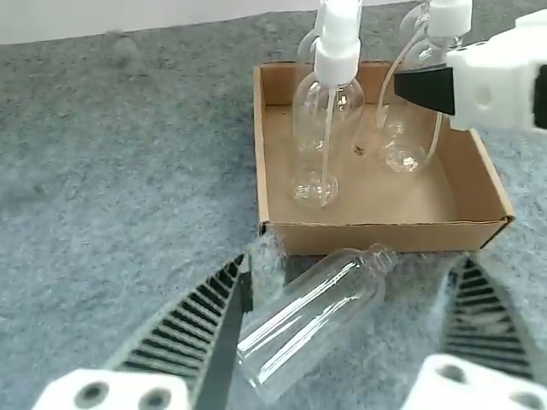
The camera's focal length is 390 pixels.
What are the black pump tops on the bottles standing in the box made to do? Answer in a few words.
The tops are white, not black.
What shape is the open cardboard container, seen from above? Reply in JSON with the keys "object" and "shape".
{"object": "cardboard box", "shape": "rectangular"}
Tell me if the grey table @ (129, 171) is farther away than the spot at pixel (191, 317).
yes
Work out how far the uncapped bottle @ (312, 320) is from the camera's viewpoint.
Depth: 234 millimeters.
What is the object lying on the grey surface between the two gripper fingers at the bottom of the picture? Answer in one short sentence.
It is a clear, empty bottle without a cap.
Pick the farther one: the spot at pixel (167, 74) or the cardboard box @ (384, 235).
It's the spot at pixel (167, 74).
